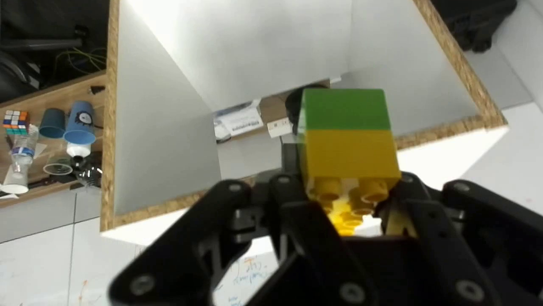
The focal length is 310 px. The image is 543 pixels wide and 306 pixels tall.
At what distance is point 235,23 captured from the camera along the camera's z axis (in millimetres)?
433

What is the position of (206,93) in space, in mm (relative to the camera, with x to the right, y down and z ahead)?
(-113, -103, 527)

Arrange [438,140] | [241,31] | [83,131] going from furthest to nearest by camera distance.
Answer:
[83,131] → [241,31] → [438,140]

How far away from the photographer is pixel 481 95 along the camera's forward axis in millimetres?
223

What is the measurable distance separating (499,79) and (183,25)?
1.32 metres

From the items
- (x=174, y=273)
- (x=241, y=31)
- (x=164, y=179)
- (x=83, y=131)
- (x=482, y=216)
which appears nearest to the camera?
(x=174, y=273)

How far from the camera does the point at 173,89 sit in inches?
16.16

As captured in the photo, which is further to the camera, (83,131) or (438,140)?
(83,131)

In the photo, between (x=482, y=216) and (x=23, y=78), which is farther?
(x=23, y=78)

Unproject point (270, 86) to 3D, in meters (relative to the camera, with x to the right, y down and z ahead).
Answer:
(-0.004, -0.120, 0.553)

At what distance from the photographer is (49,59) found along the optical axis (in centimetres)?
133.2

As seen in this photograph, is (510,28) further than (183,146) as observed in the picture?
Yes

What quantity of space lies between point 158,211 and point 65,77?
4.995 feet

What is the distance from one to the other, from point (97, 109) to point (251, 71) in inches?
26.72

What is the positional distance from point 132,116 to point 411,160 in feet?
0.80

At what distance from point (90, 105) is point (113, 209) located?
0.85 metres

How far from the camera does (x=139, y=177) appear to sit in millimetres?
266

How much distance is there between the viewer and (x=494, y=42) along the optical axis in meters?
1.30

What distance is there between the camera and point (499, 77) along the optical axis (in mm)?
1244

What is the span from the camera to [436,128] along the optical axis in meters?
0.22

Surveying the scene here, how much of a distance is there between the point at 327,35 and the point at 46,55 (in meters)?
1.35

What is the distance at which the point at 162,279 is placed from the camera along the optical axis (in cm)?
7.9

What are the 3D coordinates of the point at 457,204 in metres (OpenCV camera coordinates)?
(0.070, 0.019, 0.118)
